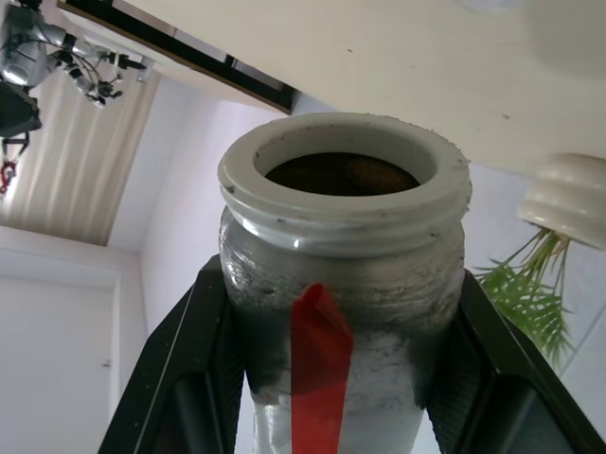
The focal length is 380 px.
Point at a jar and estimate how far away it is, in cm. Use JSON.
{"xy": [385, 253], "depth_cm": 5.5}
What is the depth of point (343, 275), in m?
0.056
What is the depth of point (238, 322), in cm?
7.0
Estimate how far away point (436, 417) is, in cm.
7.6
